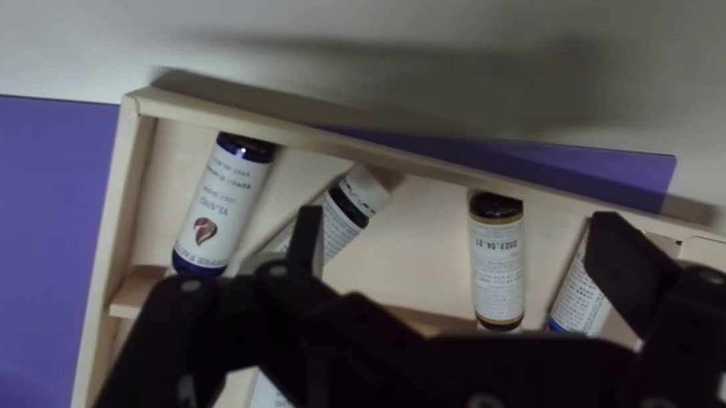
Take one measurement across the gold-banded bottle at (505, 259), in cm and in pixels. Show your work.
Real size ≈ 2.6 cm
Edges: (469, 261), (526, 259)
Size in pixels = sqrt((526 - 469)^2 + (261 - 259)^2) = 57 px
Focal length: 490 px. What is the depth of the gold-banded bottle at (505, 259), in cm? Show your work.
Depth = focal length * real size / size in pixels = 490 * 2.6 / 57 = 22.4 cm
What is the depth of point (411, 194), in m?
0.231
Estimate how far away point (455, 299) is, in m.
0.251
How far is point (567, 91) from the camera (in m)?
0.230
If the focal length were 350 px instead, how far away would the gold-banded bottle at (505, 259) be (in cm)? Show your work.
Depth = focal length * real size / size in pixels = 350 * 2.6 / 57 = 16.0 cm
